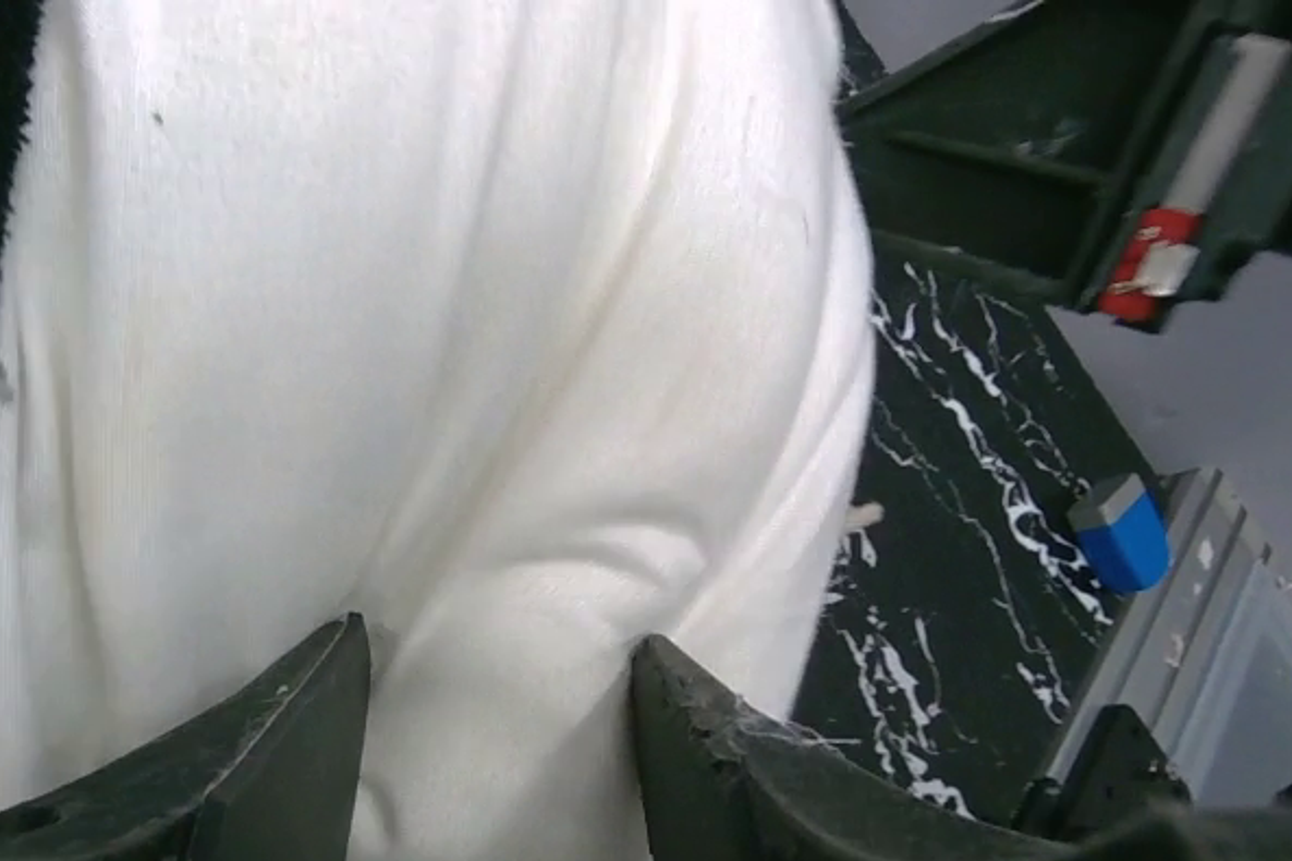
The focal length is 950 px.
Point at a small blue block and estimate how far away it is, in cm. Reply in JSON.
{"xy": [1116, 522], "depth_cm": 47.0}
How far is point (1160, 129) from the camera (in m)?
0.18
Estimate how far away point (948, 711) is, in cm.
40.6
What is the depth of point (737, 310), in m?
0.15
